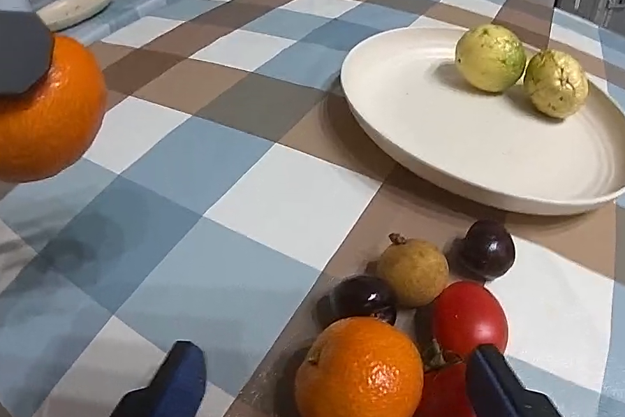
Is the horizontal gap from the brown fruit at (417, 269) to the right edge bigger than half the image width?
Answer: No.
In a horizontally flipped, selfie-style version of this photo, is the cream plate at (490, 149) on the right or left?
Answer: Left.
